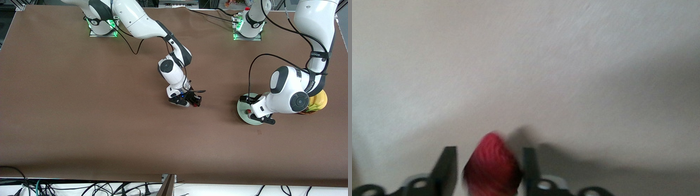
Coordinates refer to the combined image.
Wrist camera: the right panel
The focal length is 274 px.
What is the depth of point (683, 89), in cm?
12.8
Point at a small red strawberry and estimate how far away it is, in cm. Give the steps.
Position in the image: (491, 169)
Edges: (469, 158), (518, 187)
Apparent size = √((518 - 469)² + (187 - 158)²) = 57 px
Actual size ≈ 3.1 cm
Depth = focal length · actual size / apparent size = 274 · 3.1 / 57 = 14.9 cm
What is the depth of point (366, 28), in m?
0.263
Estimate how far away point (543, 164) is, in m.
0.171
